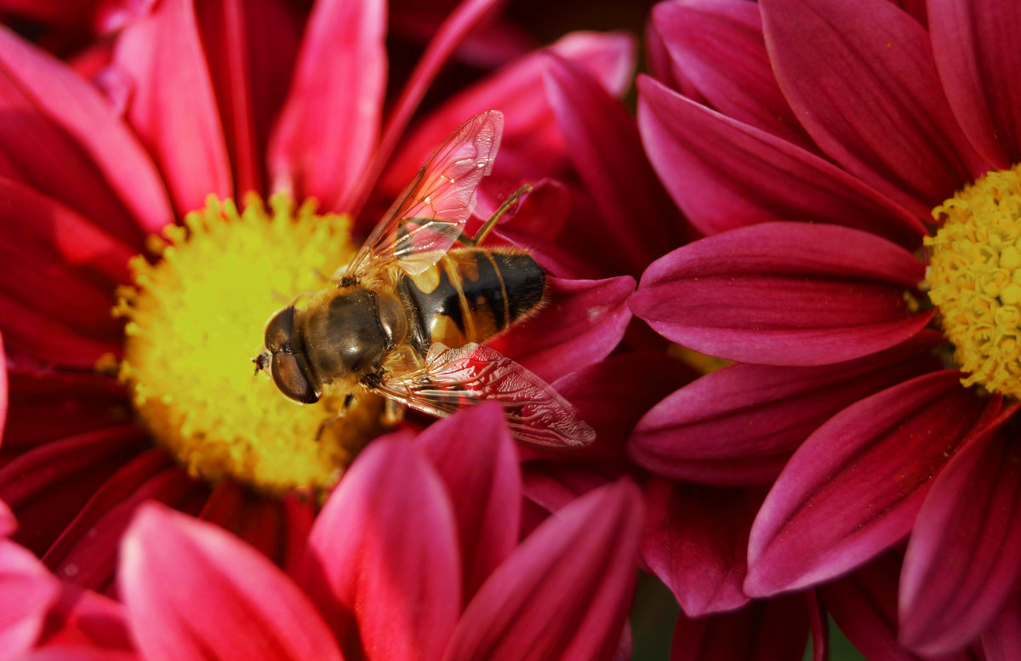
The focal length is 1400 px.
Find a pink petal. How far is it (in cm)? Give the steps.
Location: (762, 413)
Edges: (634, 459), (940, 339)
Size in pixels = √((940 - 634)² + (459 - 339)²) = 329 px
True size ≈ 1.4 cm
Depth = focal length · true size / size in pixels = 1400 · 1.4 / 329 = 6.0 cm
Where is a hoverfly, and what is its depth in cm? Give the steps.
Location: (427, 309)
Edges: (341, 413), (500, 113)
Size in pixels = √((500 - 341)² + (413 - 113)²) = 340 px
True size ≈ 1.6 cm
Depth = focal length · true size / size in pixels = 1400 · 1.6 / 340 = 6.6 cm
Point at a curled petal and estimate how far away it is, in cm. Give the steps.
Location: (784, 293)
Edges: (631, 298), (931, 312)
Size in pixels = √((931 - 631)² + (312 - 298)²) = 300 px
True size ≈ 1.3 cm
Depth = focal length · true size / size in pixels = 1400 · 1.3 / 300 = 6.1 cm
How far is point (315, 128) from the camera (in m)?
0.075
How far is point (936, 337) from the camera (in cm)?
6.2
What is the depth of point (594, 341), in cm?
6.1
